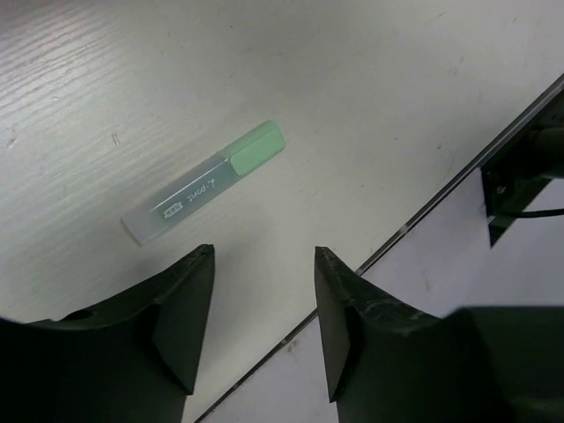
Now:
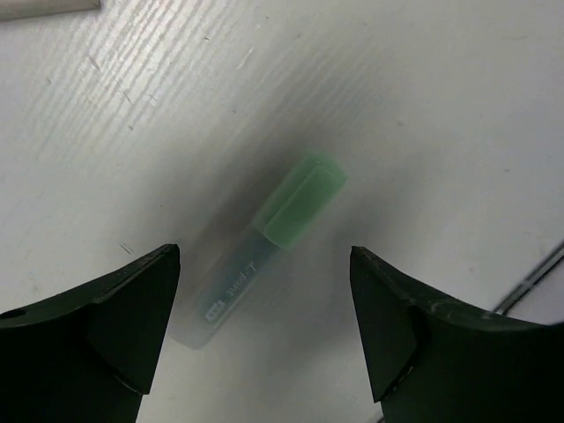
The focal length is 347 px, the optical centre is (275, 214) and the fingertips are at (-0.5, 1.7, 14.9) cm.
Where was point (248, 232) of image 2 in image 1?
[216, 156]
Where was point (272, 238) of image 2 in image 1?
[235, 166]
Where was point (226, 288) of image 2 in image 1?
[188, 194]
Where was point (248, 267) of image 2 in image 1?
[210, 182]
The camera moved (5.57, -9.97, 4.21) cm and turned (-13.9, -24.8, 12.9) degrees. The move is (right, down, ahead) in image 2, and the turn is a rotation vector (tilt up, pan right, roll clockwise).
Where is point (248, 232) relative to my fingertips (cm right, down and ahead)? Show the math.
Same point in image 1: (216, 156)
Lens distortion: small
With the camera's turn undone = (216, 156) rotated by (13.9, 24.8, -12.9) degrees = (347, 60)
Shift in y = 60 - 232 = -172 px
Pixels from centre = 60 - 214 = -154 px
Depth = (focal length · move down - pixels from centre · move ahead) / shift = (347 · (-9.97) - (-154) · 4.21) / (-172) = (-3459.59 - (-648.34)) / (-172) = -2811.25 / (-172) = 16.3 cm
Right of the camera = (x - centre x) · depth / focal length = (248 - 275) · 16.3 / 347 = -1.3 cm
Down from the camera = (y - centre y) · depth / focal length = (232 - 214) · 16.3 / 347 = 0.8 cm
Offset = (right, down, depth) - fingertips = (-1.3, 0.8, 16.3) - (-0.5, 1.7, 14.9) = (-0.8, -0.9, 1.4) cm
Between the fingers? maybe
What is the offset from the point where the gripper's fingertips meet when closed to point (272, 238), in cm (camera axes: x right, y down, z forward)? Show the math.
Same point in image 1: (235, 166)
Lens distortion: small
With the camera's turn undone = (235, 166) rotated by (13.9, 24.8, -12.9) degrees = (370, 64)
Shift in y = 64 - 238 = -174 px
Pixels from centre = 64 - 214 = -150 px
Depth = (focal length · move down - pixels from centre · move ahead) / shift = (347 · (-9.97) - (-150) · 4.21) / (-174) = (-3459.59 - (-631.5)) / (-174) = -2828.09 / (-174) = 16.3 cm
Right of the camera = (x - centre x) · depth / focal length = (272 - 275) · 16.3 / 347 = -0.1 cm
Down from the camera = (y - centre y) · depth / focal length = (238 - 214) · 16.3 / 347 = 1.1 cm
Offset = (right, down, depth) - fingertips = (-0.1, 1.1, 16.3) - (-0.5, 1.7, 14.9) = (0.4, -0.6, 1.4) cm
Between the fingers? maybe
